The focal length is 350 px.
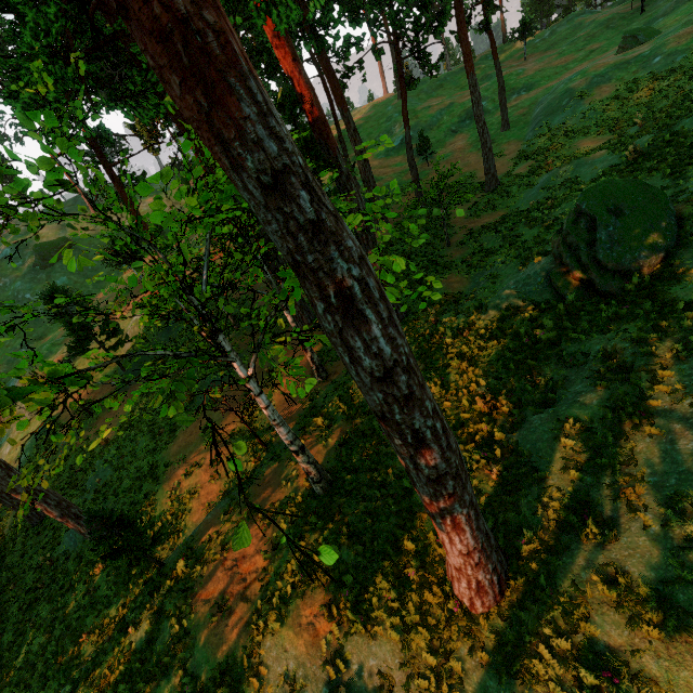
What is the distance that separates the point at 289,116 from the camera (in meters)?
26.6

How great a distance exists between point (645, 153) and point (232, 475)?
2424 cm

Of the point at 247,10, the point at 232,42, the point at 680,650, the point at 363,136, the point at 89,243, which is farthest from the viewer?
the point at 89,243

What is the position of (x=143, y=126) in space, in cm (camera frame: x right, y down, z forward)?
(-1897, -2059, 3238)

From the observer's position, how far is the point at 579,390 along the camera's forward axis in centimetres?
872

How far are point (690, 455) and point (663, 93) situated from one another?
1150 inches

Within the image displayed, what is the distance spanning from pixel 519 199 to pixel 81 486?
34.6 meters

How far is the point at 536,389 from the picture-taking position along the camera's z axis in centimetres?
983

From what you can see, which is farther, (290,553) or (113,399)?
(290,553)

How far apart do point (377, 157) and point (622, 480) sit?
4715cm

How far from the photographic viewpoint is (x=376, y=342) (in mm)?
3607

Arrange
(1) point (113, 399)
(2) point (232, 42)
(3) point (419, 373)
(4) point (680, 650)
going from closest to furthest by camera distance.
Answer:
(2) point (232, 42) → (3) point (419, 373) → (4) point (680, 650) → (1) point (113, 399)

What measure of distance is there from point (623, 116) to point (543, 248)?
18.4 metres

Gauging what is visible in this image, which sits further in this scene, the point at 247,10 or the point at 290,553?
the point at 247,10

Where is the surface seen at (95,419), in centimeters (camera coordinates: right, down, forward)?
(-2065, 602, 2855)

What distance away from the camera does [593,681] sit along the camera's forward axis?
5.32 meters

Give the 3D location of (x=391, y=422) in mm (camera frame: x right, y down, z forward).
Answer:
(552, 937, 4254)

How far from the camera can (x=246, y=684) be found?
854cm

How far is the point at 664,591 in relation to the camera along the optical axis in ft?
17.8

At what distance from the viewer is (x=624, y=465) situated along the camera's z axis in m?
6.98

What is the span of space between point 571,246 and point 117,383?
1359 cm

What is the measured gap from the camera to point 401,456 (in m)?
4.89

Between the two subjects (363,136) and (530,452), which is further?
(363,136)
